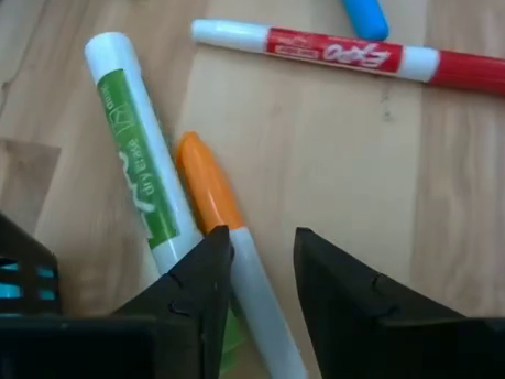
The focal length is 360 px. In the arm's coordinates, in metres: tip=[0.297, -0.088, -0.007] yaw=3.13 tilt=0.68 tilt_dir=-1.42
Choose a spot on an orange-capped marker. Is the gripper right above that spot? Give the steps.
Orange-capped marker: pixel (207, 191)
Going straight down, the gripper lands at: (264, 248)
Error right in the image ≈ -0.017 m
Error up in the image ≈ 0.018 m
Image right, in the arm's axes = (cos(yaw), sin(yaw)) = (cos(3.13), sin(3.13)) = (-1.000, 0.012)
Image up, in the arm's axes = (-sin(yaw), cos(yaw)) = (-0.012, -1.000)
Move = error right * image right + error up * image up = -0.017 * (-1.000, 0.012) + 0.018 * (-0.012, -1.000) = (0.017, -0.018) m
Goal = tip + move = (0.297, -0.088) + (0.017, -0.018) = (0.314, -0.106) m
Distance to move = sqrt(0.017^2 + (-0.018)^2) = 0.025 m
Lined up (within 0.02 m)? 0.025 >= 0.02, so no
